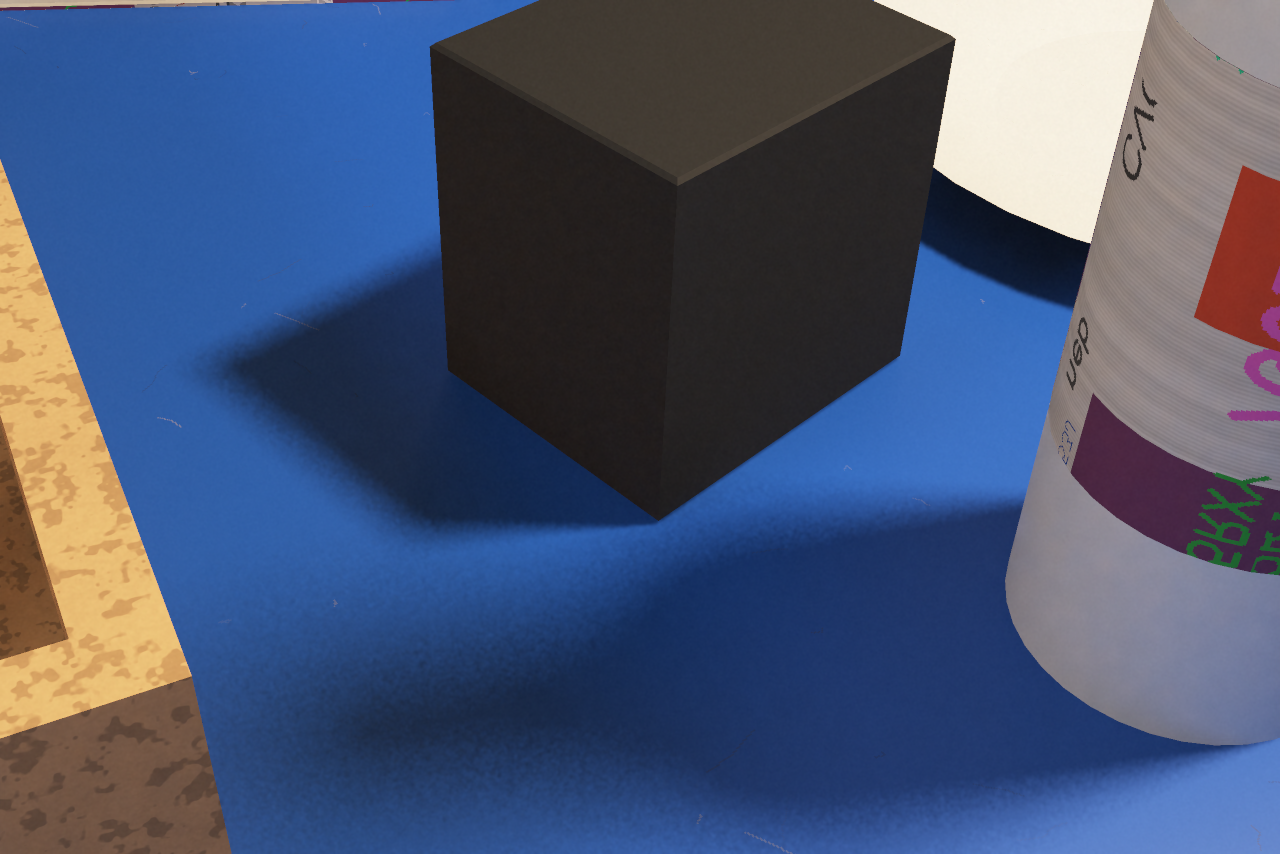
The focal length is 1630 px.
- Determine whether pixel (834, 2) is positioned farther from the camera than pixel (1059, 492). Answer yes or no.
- yes
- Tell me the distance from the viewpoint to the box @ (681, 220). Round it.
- approximately 0.26m
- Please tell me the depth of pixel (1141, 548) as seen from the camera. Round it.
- approximately 0.25m
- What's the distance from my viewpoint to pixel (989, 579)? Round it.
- approximately 0.29m
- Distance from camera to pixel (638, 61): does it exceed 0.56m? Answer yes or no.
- no
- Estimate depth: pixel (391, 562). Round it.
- approximately 0.29m
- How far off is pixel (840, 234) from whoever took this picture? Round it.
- approximately 0.30m
